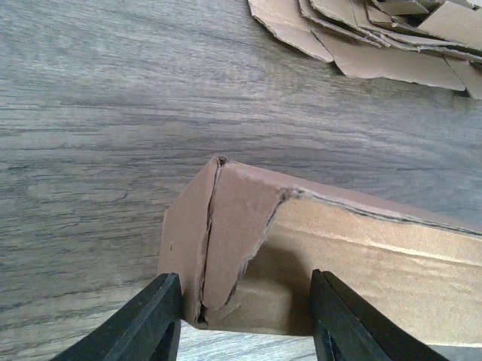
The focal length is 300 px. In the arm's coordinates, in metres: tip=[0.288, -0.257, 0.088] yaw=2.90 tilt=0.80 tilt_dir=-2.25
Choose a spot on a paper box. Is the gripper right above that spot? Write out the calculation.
Paper box: at (248, 231)
Where the gripper would land: (245, 290)
Error right in the picture ≈ -0.008 m
Error up in the picture ≈ 0.017 m
Picture right, in the arm's axes = (cos(yaw), sin(yaw)) = (cos(2.90), sin(2.90)) = (-0.971, 0.239)
Picture up, in the arm's axes = (-sin(yaw), cos(yaw)) = (-0.239, -0.971)
Move = error right × picture right + error up × picture up = -0.008 × (-0.971, 0.239) + 0.017 × (-0.239, -0.971) = (0.004, -0.018) m
Target = tip + move = (0.288, -0.257) + (0.004, -0.018) = (0.292, -0.275) m
Distance to move = √(0.004² + (-0.018)²) = 0.018 m
Lined up (within 0.02 m)? 0.018 < 0.02, so yes
